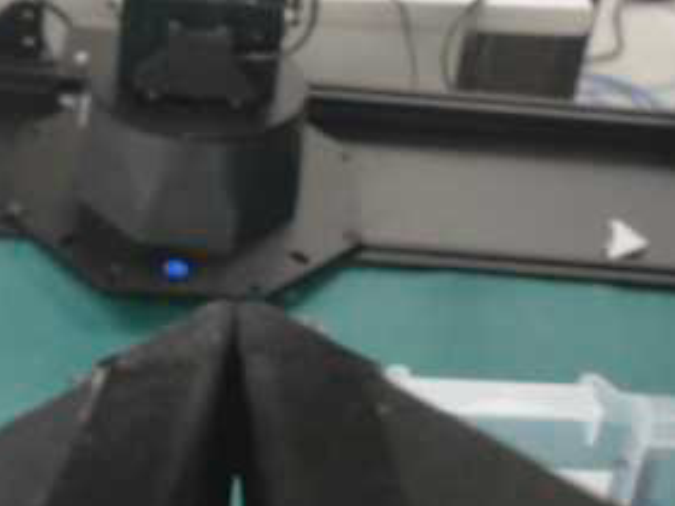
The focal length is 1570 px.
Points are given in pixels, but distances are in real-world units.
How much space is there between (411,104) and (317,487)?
0.859 m

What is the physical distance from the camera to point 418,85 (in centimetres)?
117.6

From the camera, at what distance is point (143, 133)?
77.5 centimetres

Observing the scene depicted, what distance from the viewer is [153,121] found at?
782 mm

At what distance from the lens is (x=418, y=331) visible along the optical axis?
0.821 metres

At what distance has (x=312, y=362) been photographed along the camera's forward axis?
13.5 cm

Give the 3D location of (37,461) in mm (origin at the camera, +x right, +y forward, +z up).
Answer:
(-21, 106, -14)

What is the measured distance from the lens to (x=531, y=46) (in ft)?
3.838

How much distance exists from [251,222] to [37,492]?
72.0 cm

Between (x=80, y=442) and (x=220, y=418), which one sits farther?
(x=220, y=418)

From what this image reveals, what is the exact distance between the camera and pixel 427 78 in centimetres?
117.6

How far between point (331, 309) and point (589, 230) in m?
0.174

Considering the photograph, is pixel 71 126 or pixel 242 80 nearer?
pixel 242 80

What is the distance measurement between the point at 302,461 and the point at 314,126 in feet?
2.788

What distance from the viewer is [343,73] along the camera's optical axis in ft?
3.807

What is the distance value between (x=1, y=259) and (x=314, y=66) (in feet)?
1.312

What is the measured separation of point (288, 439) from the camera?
0.112 meters

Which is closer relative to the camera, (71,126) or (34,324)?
(34,324)

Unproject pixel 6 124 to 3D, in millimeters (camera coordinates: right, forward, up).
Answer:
(-195, 913, 76)

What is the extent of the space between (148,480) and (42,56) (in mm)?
872

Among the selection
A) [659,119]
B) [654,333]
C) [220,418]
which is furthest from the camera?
[659,119]

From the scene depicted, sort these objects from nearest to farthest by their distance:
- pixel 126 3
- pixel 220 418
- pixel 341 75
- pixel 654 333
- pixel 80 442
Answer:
pixel 80 442 < pixel 220 418 < pixel 126 3 < pixel 654 333 < pixel 341 75

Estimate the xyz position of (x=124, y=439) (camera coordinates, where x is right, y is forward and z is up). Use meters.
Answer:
(-0.015, 0.111, -0.013)
